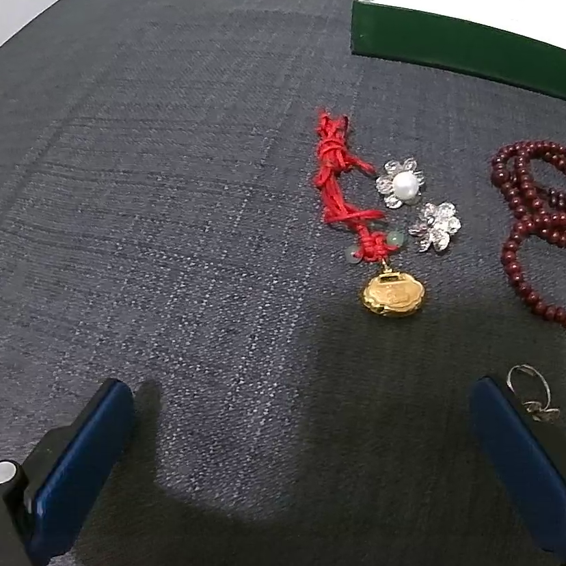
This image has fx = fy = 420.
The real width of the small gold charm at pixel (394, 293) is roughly two centimetres.
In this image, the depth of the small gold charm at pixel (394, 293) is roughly fourteen centimetres.
